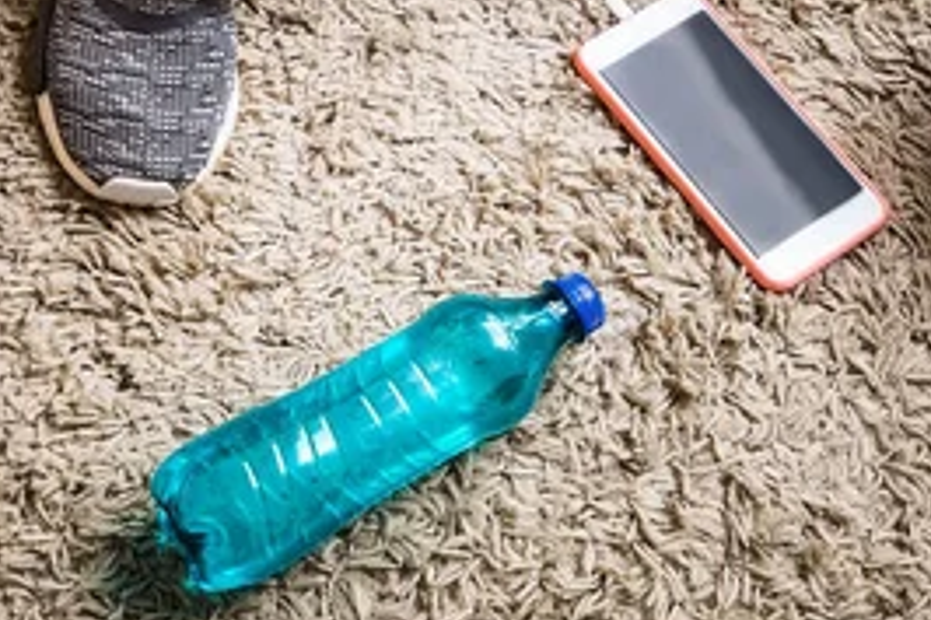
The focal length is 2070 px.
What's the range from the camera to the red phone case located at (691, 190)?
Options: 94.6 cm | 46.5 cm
94.6 cm
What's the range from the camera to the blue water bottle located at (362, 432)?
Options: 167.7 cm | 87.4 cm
87.4 cm
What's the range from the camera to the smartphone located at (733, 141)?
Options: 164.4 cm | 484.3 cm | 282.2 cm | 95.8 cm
95.8 cm
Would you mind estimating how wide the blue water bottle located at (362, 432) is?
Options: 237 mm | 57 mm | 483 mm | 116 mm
57 mm
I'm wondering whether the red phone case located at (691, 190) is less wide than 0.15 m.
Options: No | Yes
Yes
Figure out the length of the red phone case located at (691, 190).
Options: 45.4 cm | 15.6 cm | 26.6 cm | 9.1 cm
15.6 cm
